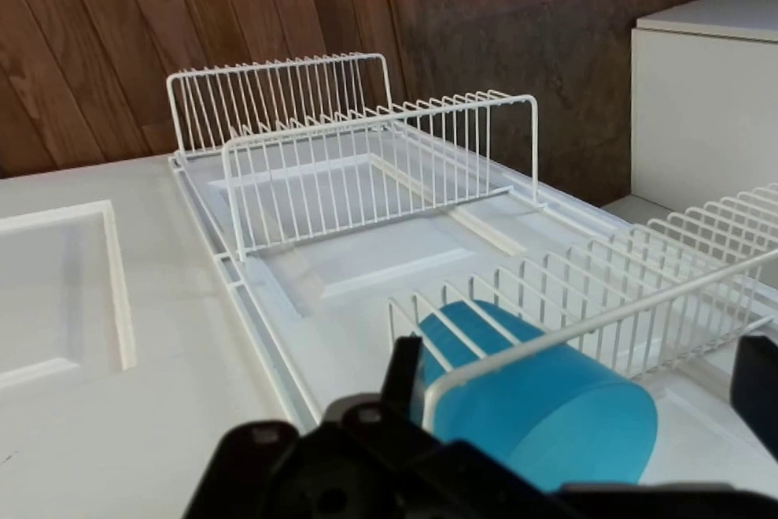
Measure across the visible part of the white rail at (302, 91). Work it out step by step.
Physical size ≈ 32.5 cm
Edge pixels: (173, 117), (388, 74)
Apparent size = √((388 − 173)² + (117 − 74)²) = 219 px
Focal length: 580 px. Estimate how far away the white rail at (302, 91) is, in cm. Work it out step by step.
Depth = focal length × physical size ÷ apparent size = 580 × 32.5 ÷ 219 = 86.1 cm
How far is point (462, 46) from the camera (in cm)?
99.3
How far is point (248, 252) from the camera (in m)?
0.520
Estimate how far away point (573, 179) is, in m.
1.224
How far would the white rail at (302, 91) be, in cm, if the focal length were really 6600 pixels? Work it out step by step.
Depth = focal length × physical size ÷ apparent size = 6600 × 32.5 ÷ 219 = 979.5 cm
